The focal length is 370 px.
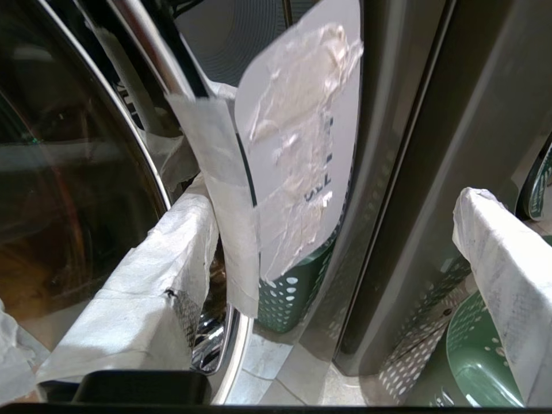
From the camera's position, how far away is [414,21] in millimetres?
176

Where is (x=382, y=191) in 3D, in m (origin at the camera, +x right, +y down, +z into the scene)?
(0.077, -0.012, 0.267)

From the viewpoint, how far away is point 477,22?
175 millimetres

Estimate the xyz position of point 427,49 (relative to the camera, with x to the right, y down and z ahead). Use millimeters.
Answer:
(79, -82, 188)

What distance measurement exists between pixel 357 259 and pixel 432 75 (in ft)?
0.596

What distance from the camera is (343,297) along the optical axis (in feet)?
1.262

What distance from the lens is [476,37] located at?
180mm

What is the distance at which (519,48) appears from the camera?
18.6 centimetres

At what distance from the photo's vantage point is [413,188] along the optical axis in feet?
0.864

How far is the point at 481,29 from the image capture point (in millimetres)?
176

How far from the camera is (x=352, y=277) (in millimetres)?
359

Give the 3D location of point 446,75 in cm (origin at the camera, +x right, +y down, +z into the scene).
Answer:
(9.4, -7.2, 19.8)

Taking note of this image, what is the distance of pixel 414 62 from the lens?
0.193 m

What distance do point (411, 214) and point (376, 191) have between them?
0.126 feet
